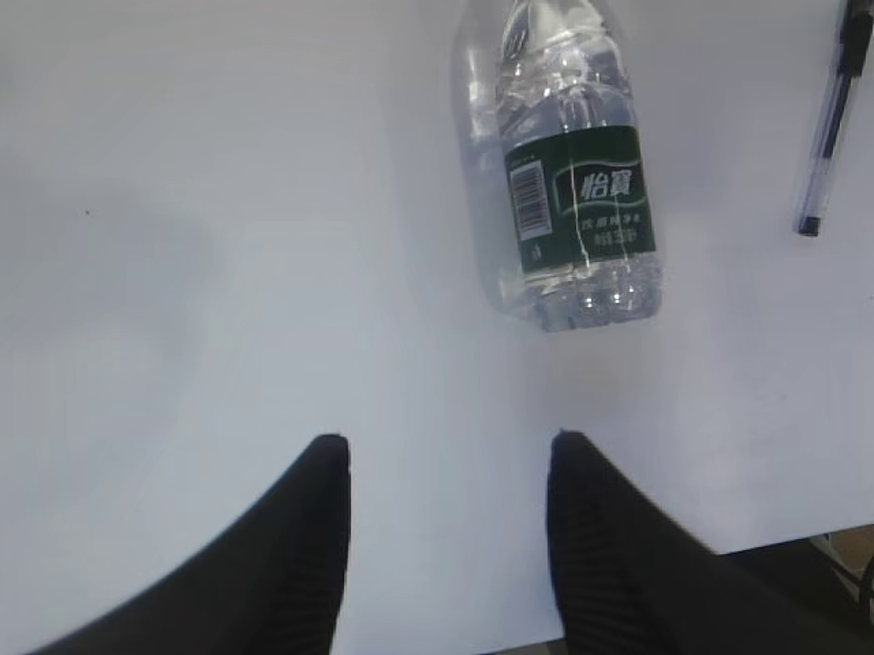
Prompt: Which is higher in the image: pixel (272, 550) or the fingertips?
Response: The fingertips.

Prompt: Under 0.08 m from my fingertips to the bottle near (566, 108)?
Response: Nope.

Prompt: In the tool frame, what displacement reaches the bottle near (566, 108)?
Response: Right by 0.050 m / up by 0.049 m / forward by 0.190 m.

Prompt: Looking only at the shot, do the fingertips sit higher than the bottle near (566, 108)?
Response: Nope.

